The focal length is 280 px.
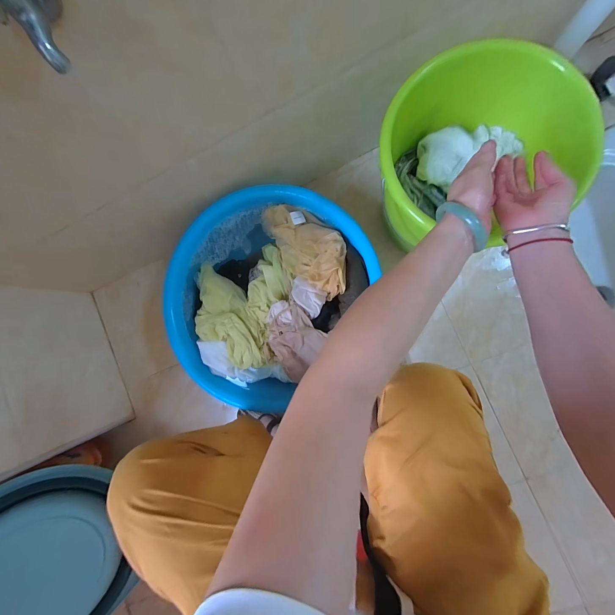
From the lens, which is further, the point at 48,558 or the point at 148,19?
the point at 48,558

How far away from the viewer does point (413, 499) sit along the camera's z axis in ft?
0.932

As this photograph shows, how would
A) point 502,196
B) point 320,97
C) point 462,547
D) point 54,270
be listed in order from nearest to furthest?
1. point 462,547
2. point 502,196
3. point 320,97
4. point 54,270

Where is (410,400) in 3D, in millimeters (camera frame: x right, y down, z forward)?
(110, 100, 297)

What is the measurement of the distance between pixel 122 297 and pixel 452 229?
0.925 meters

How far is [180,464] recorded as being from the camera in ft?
1.269

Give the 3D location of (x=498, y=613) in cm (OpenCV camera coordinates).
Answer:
(20.1, 32.1, 29.2)

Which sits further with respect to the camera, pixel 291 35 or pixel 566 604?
pixel 566 604

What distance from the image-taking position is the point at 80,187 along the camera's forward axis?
479 mm

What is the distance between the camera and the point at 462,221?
11.50 inches

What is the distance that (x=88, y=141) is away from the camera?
41.5 centimetres

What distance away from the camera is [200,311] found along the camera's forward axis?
66.0cm

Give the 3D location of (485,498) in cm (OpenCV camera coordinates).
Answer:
(17.2, 18.5, 26.9)

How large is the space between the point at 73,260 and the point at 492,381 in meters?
1.198

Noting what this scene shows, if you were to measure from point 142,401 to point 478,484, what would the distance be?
34.53 inches

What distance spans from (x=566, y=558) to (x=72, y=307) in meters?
1.382

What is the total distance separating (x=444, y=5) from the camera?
0.427m

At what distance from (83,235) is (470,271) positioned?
0.899 metres

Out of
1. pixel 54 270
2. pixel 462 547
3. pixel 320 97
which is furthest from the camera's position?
pixel 54 270

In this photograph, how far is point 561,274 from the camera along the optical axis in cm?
30.0

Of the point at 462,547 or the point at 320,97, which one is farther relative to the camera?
the point at 320,97

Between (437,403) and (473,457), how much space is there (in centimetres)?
5.5

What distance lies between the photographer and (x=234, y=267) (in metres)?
0.669
